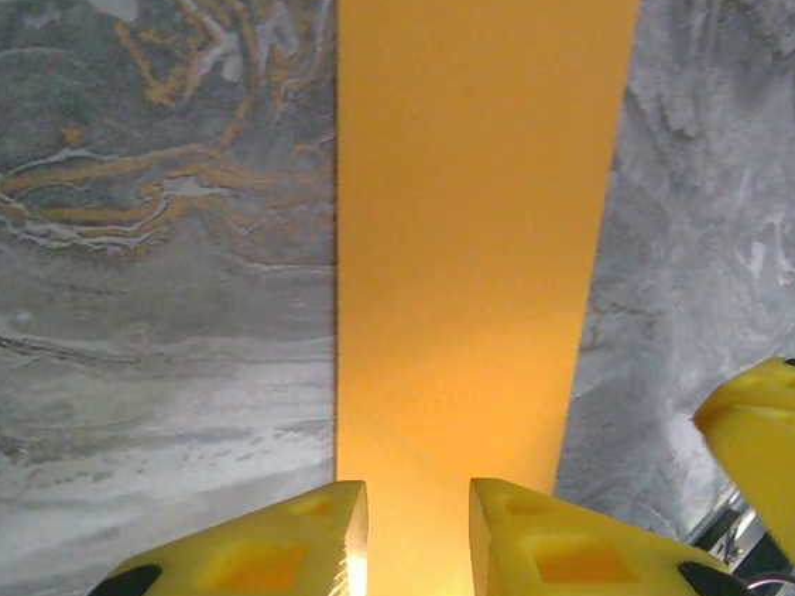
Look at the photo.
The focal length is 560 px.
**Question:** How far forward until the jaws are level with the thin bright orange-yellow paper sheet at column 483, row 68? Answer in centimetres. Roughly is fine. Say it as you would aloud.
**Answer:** eight centimetres

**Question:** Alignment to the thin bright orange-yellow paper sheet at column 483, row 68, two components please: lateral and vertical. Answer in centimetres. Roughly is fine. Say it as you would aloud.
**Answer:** two centimetres to the right / six centimetres up

